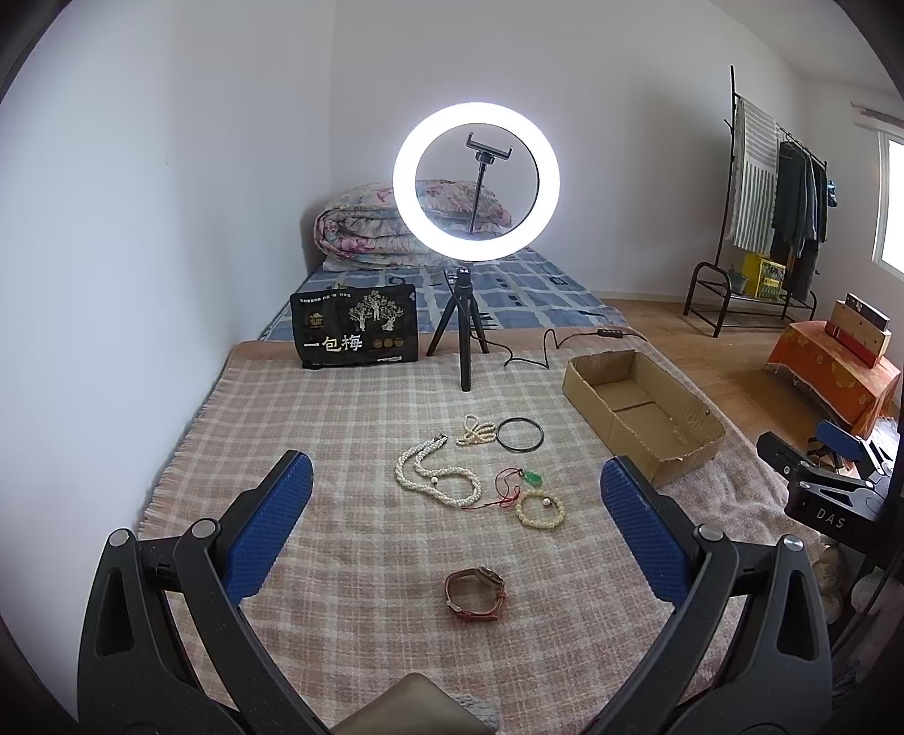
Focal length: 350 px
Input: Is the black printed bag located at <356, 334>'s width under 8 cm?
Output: No.
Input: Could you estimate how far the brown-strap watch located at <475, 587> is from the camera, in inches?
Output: 11.6 in.
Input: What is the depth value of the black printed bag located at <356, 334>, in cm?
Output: 62.9 cm.
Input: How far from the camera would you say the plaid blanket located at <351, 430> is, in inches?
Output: 19.4 in.
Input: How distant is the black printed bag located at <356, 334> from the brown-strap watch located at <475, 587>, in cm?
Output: 47.5 cm.
